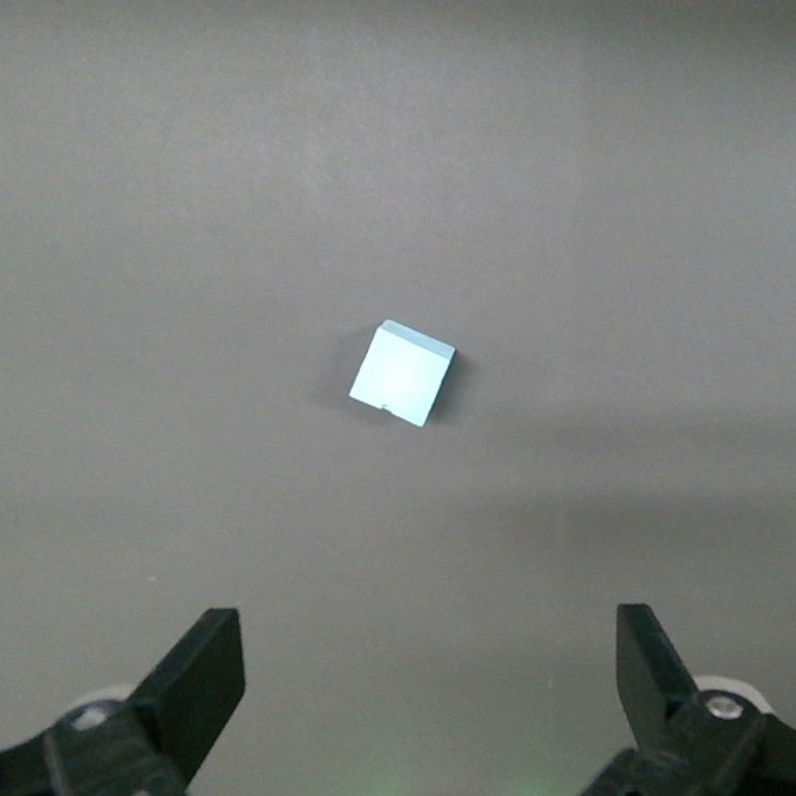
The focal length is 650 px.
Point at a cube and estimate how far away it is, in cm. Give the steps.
Location: (407, 364)
Endpoints: (367, 356), (438, 387)
Span in pixels = √((438 − 367)² + (387 − 356)²) = 77 px
Physical span ≈ 6.0 cm
Depth = focal length × physical span / span in pixels = 650 × 6.0 / 77 = 50.6 cm
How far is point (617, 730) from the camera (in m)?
0.615
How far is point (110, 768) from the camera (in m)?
0.089
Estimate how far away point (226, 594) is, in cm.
59.2
